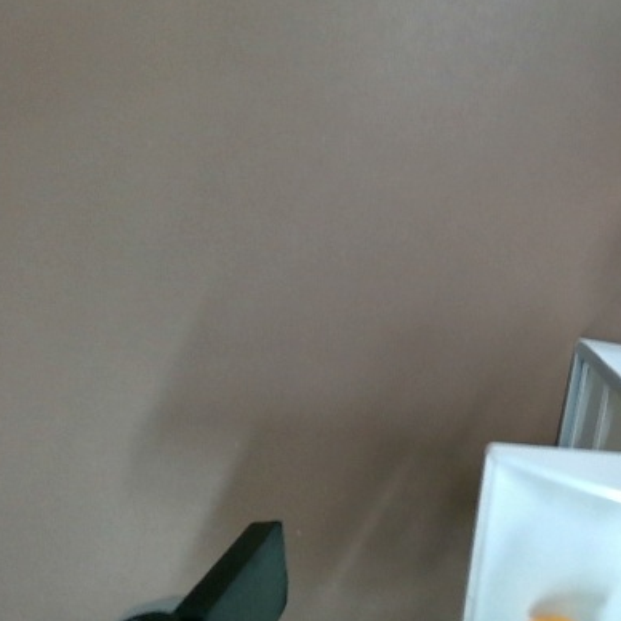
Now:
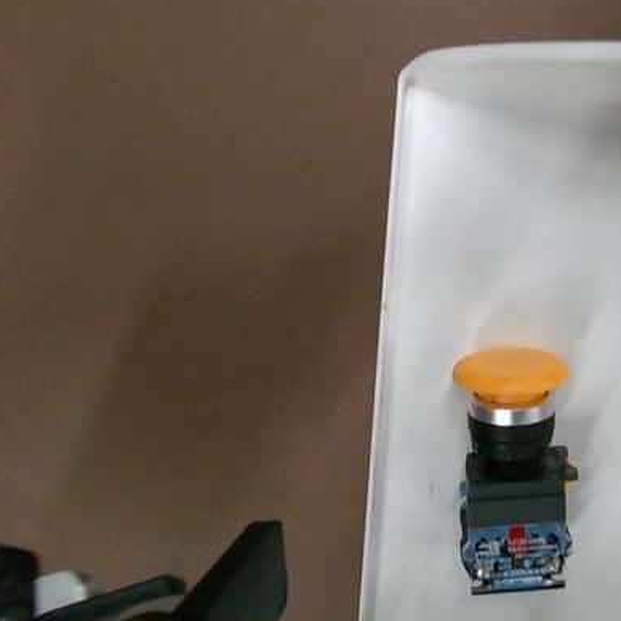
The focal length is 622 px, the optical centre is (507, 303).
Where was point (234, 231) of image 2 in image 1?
[216, 389]
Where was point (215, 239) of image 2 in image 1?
[200, 394]
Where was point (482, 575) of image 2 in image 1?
out of view
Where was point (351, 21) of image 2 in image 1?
[317, 228]
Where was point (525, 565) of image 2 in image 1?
out of view
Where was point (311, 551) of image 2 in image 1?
out of view
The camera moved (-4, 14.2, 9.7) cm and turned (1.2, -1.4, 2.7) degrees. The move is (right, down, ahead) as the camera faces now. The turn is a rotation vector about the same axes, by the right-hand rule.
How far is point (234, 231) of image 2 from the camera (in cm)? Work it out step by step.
In image 1: (216, 389)
Lens distortion: small
With the camera's turn undone = (216, 389) rotated by (-1.2, 1.4, -2.7) degrees = (238, 414)
Parallax in y = 414 - 231 = 183 px
Pixels from centre = 414 - 303 = 111 px
Depth = (focal length × move down - pixels from centre × move ahead) / parallax = (622 × 14.2 - 111 × 9.7) / 183 = (8832.4 - 1076.7) / 183 = 7755.7 / 183 = 42.4 cm
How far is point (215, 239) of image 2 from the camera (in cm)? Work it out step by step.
In image 1: (200, 394)
Lens distortion: small
With the camera's turn undone = (200, 394) rotated by (-1.2, 1.4, -2.7) degrees = (223, 420)
Parallax in y = 420 - 239 = 181 px
Pixels from centre = 420 - 303 = 117 px
Depth = (focal length × move down - pixels from centre × move ahead) / parallax = (622 × 14.2 - 117 × 9.7) / 181 = (8832.4 - 1134.9) / 181 = 7697.5 / 181 = 42.5 cm
